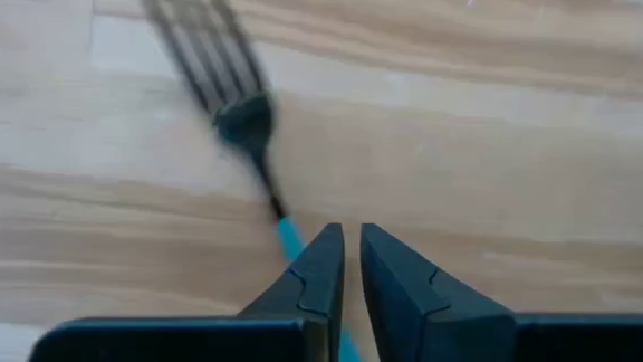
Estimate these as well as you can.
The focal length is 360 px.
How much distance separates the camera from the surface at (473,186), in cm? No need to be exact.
roughly 12 cm
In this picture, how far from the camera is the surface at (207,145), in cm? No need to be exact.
roughly 12 cm
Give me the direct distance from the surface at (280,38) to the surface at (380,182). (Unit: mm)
roughly 58 mm
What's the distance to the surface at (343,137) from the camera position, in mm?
roughly 119 mm
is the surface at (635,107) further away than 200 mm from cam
no
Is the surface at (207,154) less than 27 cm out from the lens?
yes
